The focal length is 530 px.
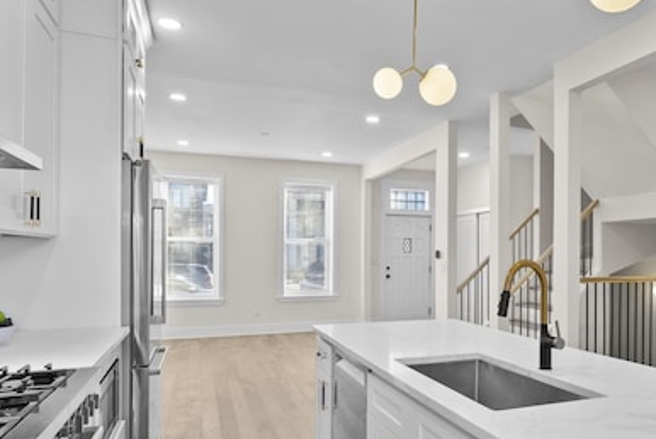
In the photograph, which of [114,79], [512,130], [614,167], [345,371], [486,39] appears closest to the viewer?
[345,371]

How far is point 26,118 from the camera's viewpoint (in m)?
2.38

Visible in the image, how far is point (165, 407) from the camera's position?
453 centimetres

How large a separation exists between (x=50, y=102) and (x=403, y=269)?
6746mm

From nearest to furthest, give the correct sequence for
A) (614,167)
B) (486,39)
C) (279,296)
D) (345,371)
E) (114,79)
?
(345,371) < (114,79) < (486,39) < (614,167) < (279,296)

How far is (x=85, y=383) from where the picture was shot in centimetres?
175

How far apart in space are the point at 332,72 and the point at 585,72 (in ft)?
6.67

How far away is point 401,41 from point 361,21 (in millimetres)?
430

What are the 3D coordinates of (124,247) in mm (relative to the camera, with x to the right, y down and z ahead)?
(-1024, 154, 2913)

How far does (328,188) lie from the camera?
28.5 ft

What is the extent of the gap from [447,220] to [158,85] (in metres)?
3.07

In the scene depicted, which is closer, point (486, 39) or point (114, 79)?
point (114, 79)

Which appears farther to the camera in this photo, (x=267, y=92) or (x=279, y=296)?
(x=279, y=296)

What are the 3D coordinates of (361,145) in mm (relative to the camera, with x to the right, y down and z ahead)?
(494, -1001, 7285)

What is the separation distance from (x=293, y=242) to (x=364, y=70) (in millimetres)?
4419

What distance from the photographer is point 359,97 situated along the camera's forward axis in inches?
205

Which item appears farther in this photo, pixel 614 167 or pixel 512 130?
pixel 512 130

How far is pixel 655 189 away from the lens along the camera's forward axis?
4269 mm

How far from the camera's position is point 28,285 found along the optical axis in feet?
9.17

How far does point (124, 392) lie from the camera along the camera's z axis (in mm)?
2802

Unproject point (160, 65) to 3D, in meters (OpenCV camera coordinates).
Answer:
(-1.31, -1.23, 4.60)

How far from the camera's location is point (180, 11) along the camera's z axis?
3588mm

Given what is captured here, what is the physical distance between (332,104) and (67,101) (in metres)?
3.01
